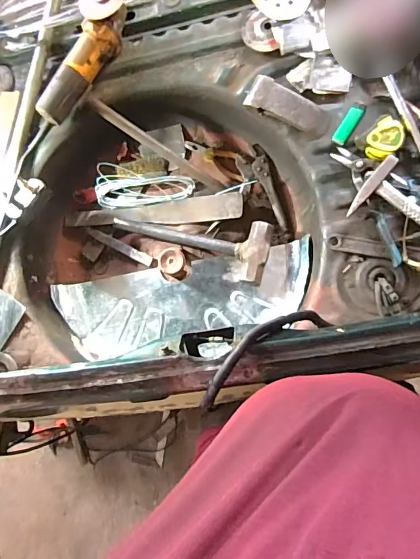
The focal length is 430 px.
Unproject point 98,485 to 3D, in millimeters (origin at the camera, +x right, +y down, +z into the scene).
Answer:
(-429, 788, 1631)

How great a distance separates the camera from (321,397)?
0.39m

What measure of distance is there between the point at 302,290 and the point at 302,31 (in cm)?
48.9

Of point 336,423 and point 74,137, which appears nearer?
point 336,423

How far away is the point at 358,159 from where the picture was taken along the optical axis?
0.76m

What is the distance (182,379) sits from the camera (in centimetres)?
56.8

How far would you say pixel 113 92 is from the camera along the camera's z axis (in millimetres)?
864

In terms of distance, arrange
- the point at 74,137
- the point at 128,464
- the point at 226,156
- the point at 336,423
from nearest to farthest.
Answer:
the point at 336,423
the point at 226,156
the point at 74,137
the point at 128,464

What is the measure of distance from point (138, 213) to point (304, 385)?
652mm

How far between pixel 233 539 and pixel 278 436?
0.344ft

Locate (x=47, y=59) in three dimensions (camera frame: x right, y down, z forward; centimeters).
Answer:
(-35.0, -47.3, 91.5)

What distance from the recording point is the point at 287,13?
2.642 ft

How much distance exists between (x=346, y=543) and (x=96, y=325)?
81.9cm

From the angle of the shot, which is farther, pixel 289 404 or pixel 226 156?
pixel 226 156

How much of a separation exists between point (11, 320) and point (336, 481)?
76.6 cm

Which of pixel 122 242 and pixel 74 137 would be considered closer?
pixel 122 242

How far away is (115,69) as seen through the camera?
0.87 meters

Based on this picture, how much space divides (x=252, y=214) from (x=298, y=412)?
624 mm

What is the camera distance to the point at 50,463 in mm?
1648

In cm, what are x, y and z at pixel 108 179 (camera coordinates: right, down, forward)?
(-23.4, -23.1, 98.1)

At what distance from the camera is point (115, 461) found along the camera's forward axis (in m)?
1.62

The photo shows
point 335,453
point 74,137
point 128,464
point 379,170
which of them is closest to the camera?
point 335,453

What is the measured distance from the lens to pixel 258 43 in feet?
2.67
